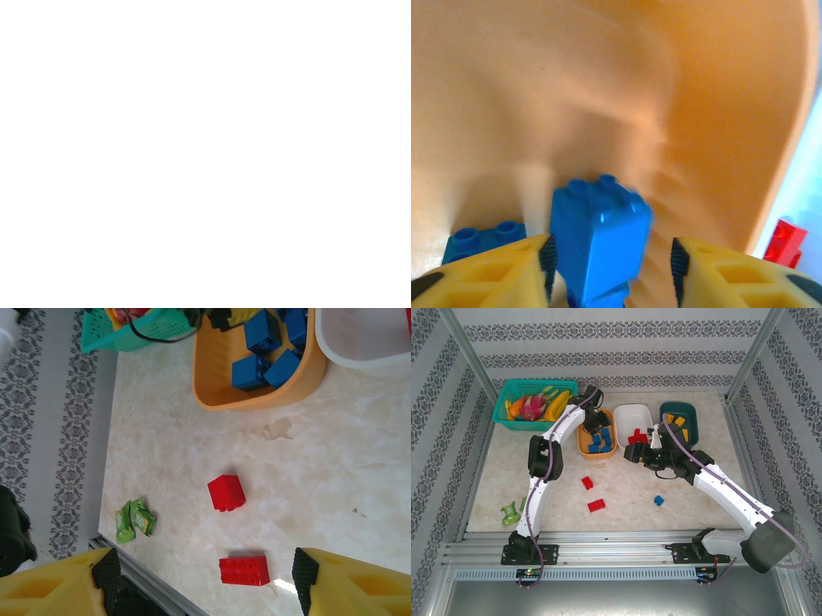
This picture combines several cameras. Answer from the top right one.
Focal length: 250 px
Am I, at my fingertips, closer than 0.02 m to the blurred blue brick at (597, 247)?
Yes
